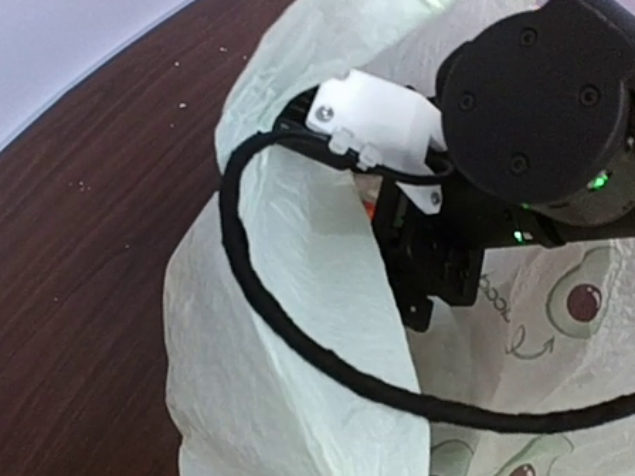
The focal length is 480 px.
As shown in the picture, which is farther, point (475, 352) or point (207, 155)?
point (207, 155)

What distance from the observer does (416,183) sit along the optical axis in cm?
19.7

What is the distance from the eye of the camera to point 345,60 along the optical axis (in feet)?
0.486

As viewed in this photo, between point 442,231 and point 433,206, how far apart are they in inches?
0.73

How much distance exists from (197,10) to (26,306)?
0.468 metres

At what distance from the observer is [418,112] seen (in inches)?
7.54

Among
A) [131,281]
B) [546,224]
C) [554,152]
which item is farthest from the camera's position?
[131,281]

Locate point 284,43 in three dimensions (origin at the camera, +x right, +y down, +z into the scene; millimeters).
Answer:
(-12, -67, 156)

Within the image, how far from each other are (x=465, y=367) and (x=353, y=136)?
168 millimetres

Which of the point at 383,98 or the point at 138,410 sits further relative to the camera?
the point at 138,410

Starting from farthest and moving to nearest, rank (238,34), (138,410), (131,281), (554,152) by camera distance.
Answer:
(238,34) → (131,281) → (138,410) → (554,152)

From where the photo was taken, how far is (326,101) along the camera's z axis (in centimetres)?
18.8

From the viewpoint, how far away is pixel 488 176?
0.412ft

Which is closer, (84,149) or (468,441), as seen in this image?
(468,441)

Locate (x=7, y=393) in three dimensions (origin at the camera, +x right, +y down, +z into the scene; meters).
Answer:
(-0.242, 0.115, 0.304)

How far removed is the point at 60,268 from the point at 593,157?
15.53 inches

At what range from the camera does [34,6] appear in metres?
0.439

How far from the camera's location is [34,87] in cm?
48.9

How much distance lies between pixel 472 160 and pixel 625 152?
0.143 ft

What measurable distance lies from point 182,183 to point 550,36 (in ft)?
1.186

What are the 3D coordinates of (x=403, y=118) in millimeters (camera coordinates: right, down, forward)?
(35, -50, 192)

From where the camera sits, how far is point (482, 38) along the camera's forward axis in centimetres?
12.8

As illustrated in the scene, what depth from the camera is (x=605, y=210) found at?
0.128 m
